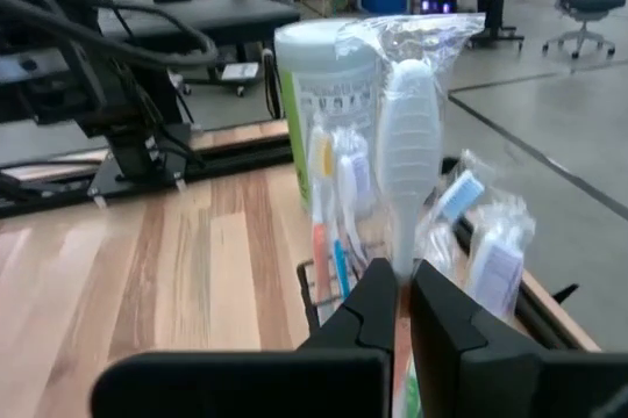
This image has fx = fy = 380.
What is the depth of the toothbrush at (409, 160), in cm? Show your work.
Actual span ≈ 5.1 cm
Endpoints: (409, 59), (409, 281)
Apparent span = 281 - 59 = 222 px
Distance = focal length × actual span / apparent span = 380 × 5.1 / 222 = 8.7 cm
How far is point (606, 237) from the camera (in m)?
1.679
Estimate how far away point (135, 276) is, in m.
0.408
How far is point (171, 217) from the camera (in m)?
0.492
